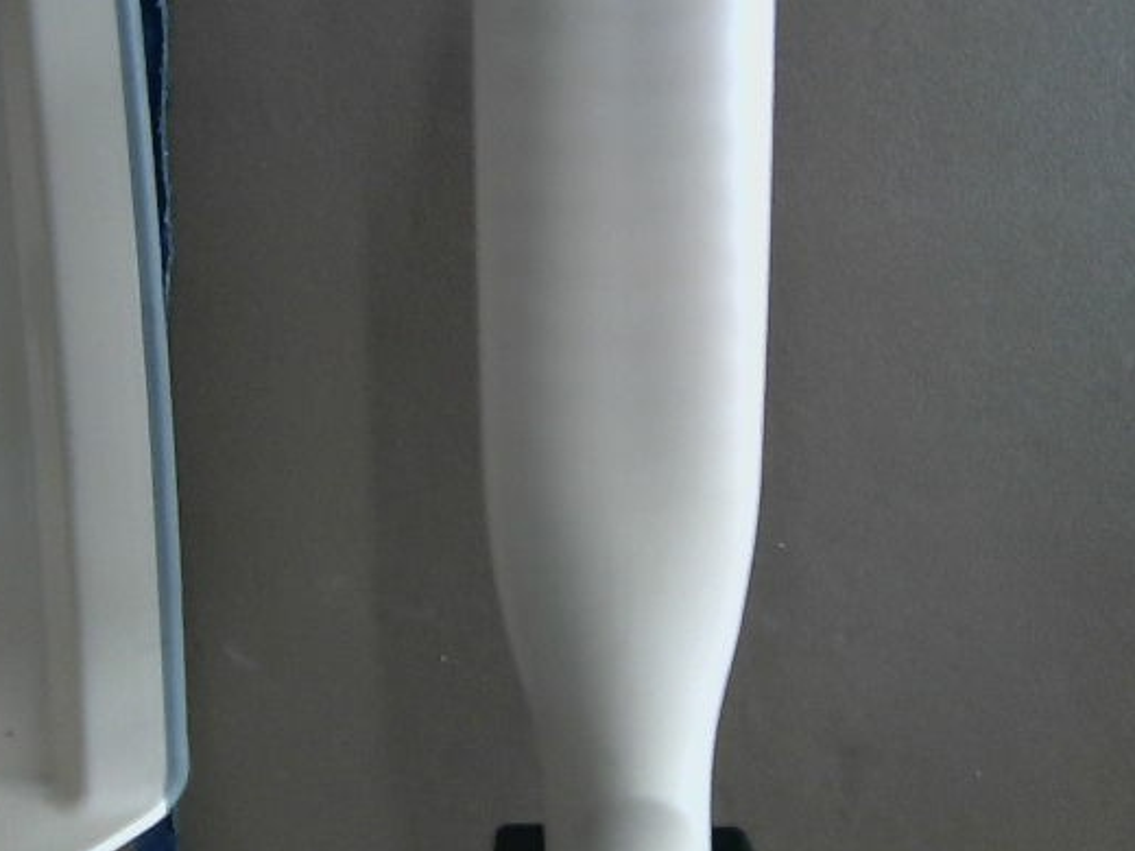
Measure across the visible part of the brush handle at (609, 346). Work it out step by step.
Physical span ≈ 3.3 cm
Edge pixels: (481, 346), (762, 346)
Span in the image = 762 - 481 = 281 px
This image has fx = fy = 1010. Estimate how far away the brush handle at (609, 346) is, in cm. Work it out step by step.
Depth = focal length * physical span / span in the image = 1010 * 3.3 / 281 = 11.9 cm
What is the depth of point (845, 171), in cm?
22.8
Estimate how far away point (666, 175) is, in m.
0.110
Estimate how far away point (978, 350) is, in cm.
23.1
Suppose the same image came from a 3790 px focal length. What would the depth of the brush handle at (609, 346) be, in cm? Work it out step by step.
Depth = focal length * physical span / span in the image = 3790 * 3.3 / 281 = 44.5 cm
